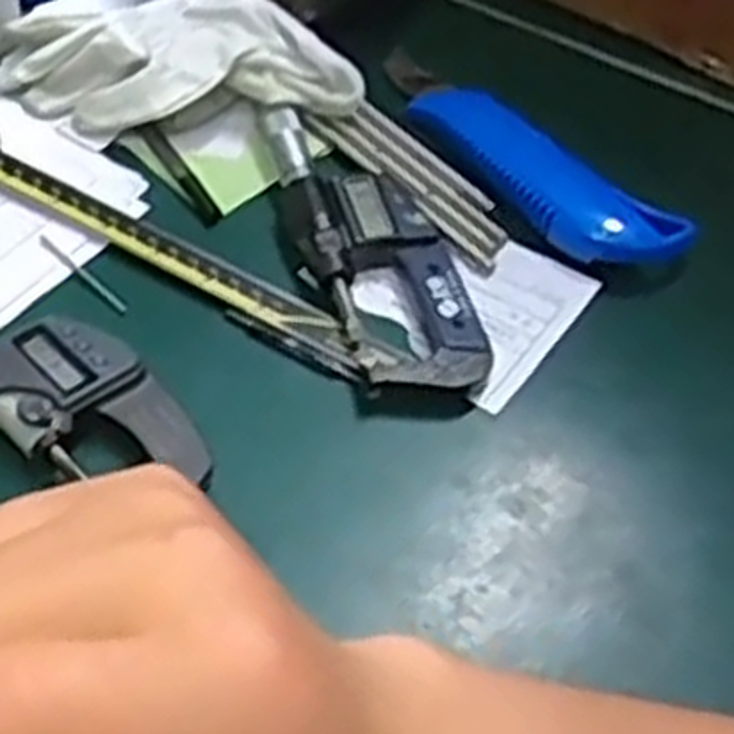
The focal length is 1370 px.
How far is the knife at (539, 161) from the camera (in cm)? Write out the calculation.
Opposite edges: (383, 67), (683, 257)
Real span parallel to the image plane ≈ 15.3 cm
Span in the image = √((683 − 383)² + (257 − 67)²) = 355 px
Distance from the camera = focal length × real span ÷ span in the image = 1370 × 15.3 ÷ 355 = 59.0 cm
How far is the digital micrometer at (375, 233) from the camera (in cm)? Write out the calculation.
Opposite edges: (287, 107), (442, 393)
Real span parallel to the image plane ≈ 13.3 cm
Span in the image = √((442 − 287)² + (393 − 107)²) = 325 px
Distance from the camera = focal length × real span ÷ span in the image = 1370 × 13.3 ÷ 325 = 56.1 cm
